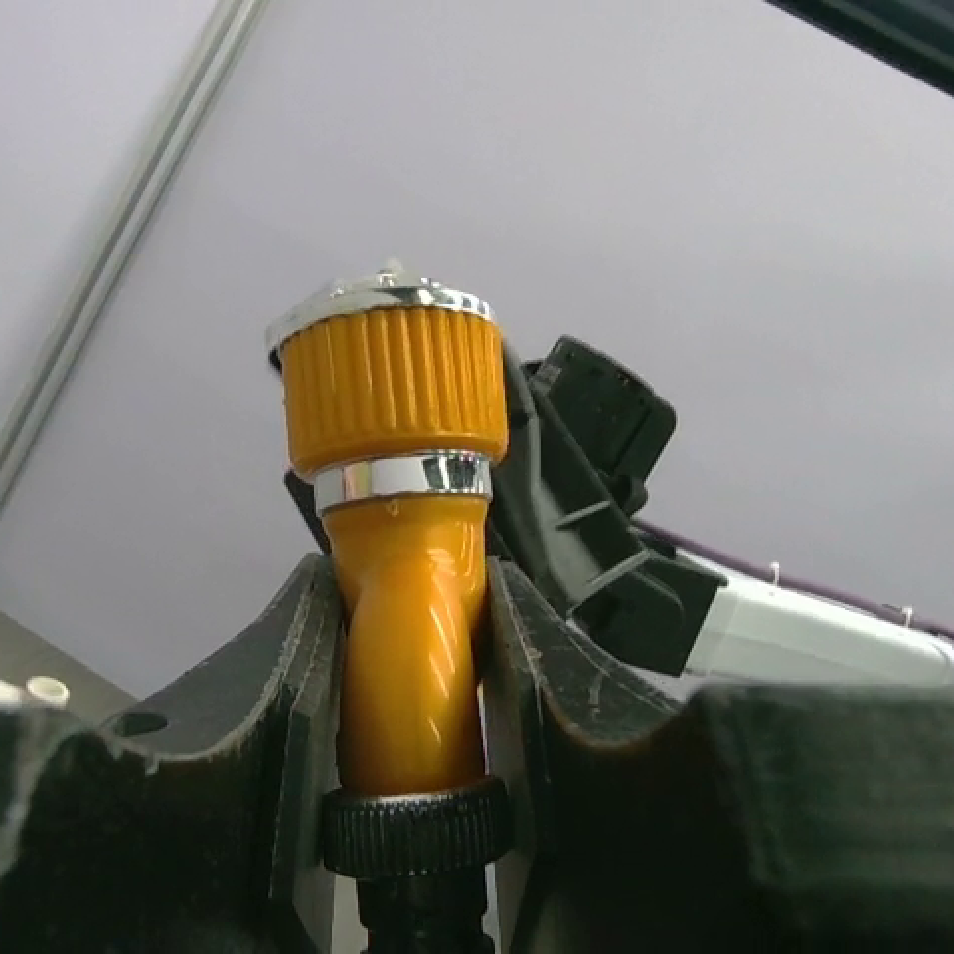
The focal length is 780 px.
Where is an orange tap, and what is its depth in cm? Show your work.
Location: (388, 356)
Edges: (375, 278), (456, 786)
Size in pixels = sqrt((456 - 375)^2 + (786 - 278)^2) = 514 px
True size ≈ 7.8 cm
Depth = focal length * true size / size in pixels = 780 * 7.8 / 514 = 11.8 cm
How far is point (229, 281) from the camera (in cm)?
82.2
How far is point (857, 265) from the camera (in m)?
0.745
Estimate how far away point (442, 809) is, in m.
0.096
